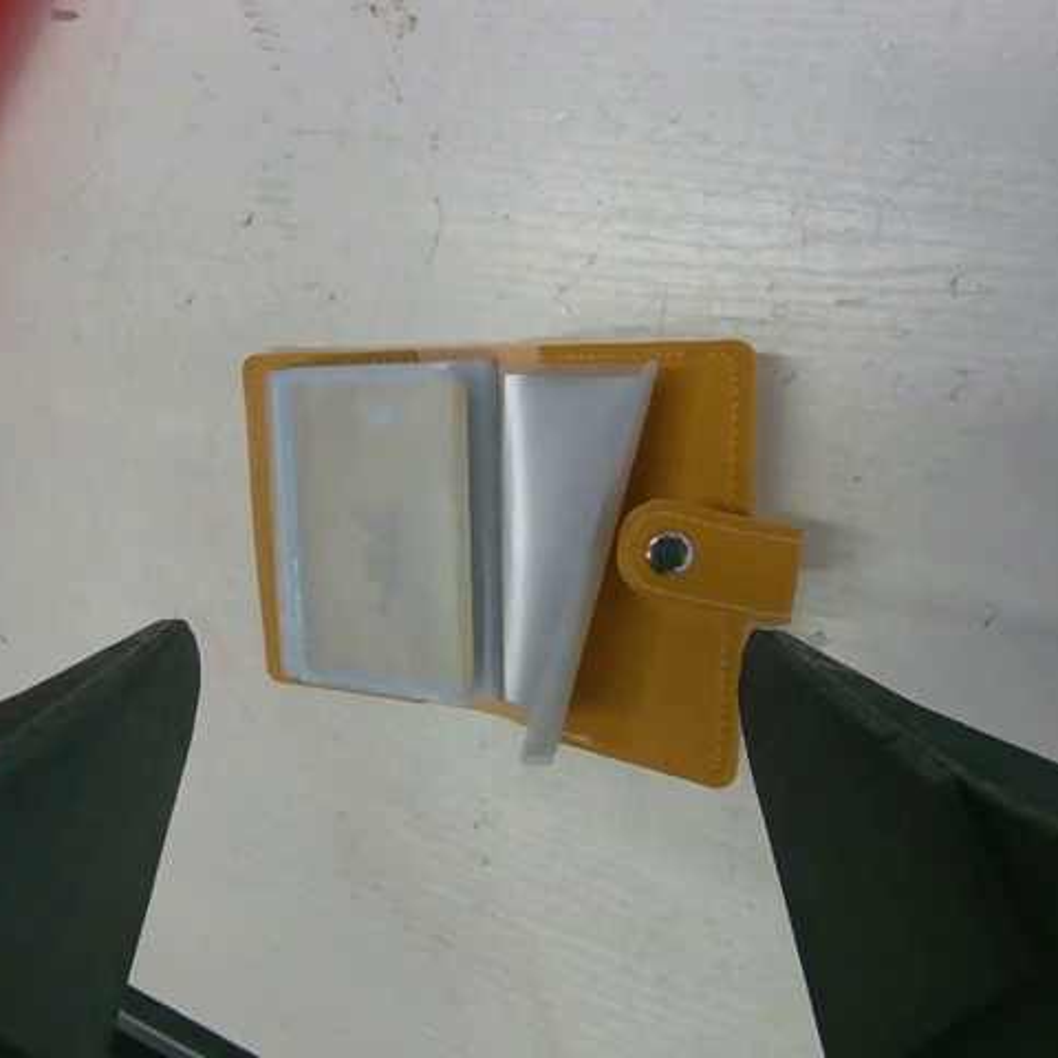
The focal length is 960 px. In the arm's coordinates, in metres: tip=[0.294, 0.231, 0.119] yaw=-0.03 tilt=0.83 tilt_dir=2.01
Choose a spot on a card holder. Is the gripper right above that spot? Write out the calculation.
Card holder: pixel (411, 457)
Going straight down, the gripper lands at: (620, 559)
Gap right in the image: about -0.067 m
Gap up in the image: about 0.020 m
Image right, in the arm's axes = (cos(yaw), sin(yaw)) = (cos(-0.03), sin(-0.03)) = (1.000, -0.030)
Image up, in the arm's axes = (-sin(yaw), cos(yaw)) = (0.030, 1.000)
Move = gap right * image right + gap up * image up = -0.067 * (1.000, -0.030) + 0.020 * (0.030, 1.000) = (-0.066, 0.022) m
Target = tip + move = (0.294, 0.231) + (-0.066, 0.022) = (0.228, 0.253) m
Length of the move = sqrt((-0.066)^2 + 0.022^2) = 0.070 m
Lined up (within 0.02 m)? 0.070 >= 0.02, so no
